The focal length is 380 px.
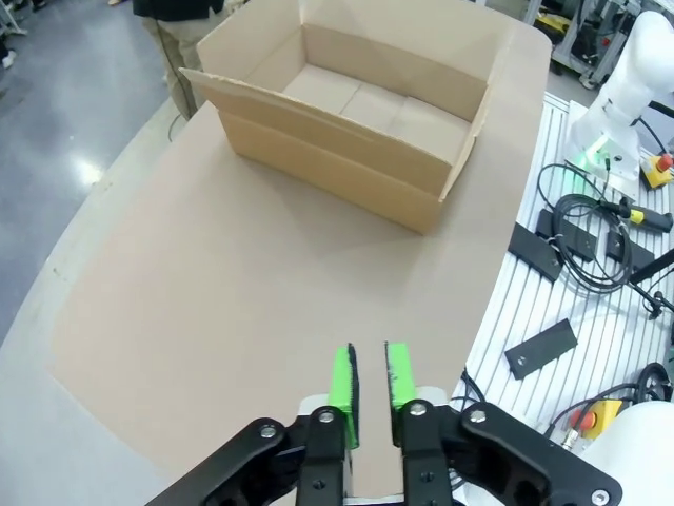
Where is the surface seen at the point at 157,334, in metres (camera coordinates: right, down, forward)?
(-0.257, 0.113, 0.504)

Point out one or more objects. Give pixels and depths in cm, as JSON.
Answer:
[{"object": "table", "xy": [211, 265], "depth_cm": 54.2}]

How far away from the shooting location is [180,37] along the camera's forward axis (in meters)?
1.088

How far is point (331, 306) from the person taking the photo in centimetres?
51.8

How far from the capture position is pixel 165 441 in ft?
1.468

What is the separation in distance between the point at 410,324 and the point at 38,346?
1745 mm

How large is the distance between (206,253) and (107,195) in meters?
1.489

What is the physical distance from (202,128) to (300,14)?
0.276 m

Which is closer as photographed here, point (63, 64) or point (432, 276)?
point (432, 276)

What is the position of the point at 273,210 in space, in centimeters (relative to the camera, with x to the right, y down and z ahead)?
(-9.4, -7.1, 57.5)

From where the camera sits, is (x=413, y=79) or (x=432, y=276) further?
(x=413, y=79)

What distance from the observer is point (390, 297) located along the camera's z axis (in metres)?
0.521

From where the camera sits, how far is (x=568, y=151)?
31.12 inches

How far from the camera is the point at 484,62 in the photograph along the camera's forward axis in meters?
0.517

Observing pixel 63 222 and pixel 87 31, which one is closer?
pixel 63 222

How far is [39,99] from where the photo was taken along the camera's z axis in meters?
2.023

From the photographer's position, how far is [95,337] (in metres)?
0.501

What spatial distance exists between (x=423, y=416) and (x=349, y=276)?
1.434 ft
